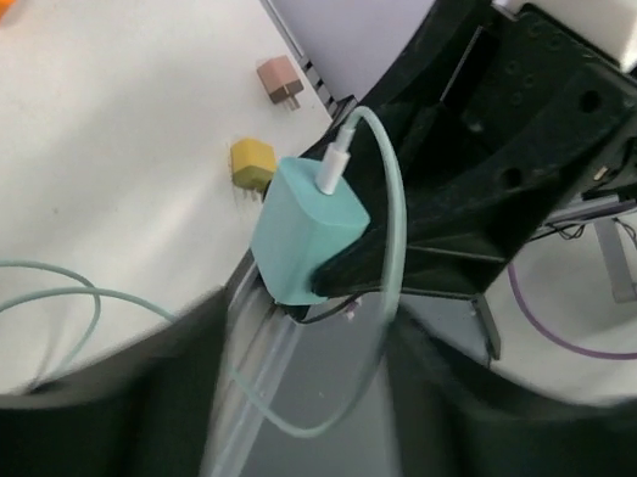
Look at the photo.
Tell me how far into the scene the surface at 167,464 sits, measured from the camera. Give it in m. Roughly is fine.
It's roughly 0.10 meters from the lens.
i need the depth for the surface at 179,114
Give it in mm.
Depth: 435 millimeters.
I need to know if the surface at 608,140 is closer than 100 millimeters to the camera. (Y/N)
N.
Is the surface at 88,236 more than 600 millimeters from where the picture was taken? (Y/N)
N.
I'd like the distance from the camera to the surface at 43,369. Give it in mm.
Around 289 millimeters.
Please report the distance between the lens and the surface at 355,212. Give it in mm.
Roughly 176 millimeters.
